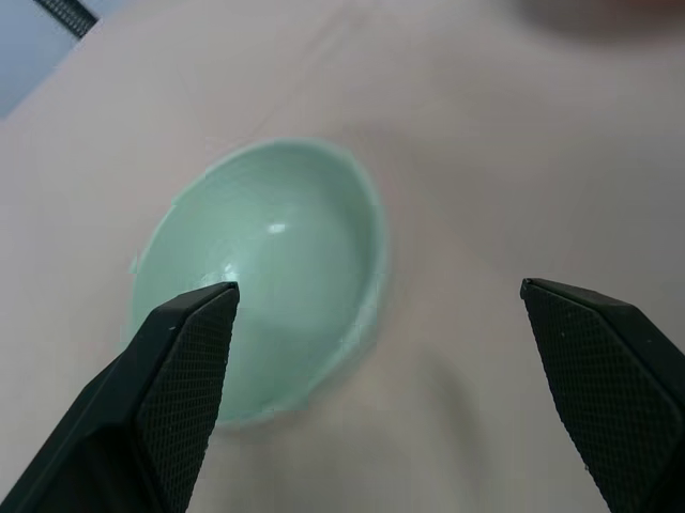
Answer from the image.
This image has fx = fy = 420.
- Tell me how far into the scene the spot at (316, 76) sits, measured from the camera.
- 12.6 inches
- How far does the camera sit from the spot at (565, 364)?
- 3.3 inches
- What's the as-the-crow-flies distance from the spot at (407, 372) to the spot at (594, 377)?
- 4.7 inches
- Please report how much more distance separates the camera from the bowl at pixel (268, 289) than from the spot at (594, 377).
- 6.4 inches
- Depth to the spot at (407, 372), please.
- 7.5 inches
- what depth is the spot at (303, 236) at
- 9.5 inches
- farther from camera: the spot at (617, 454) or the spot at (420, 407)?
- The spot at (420, 407)
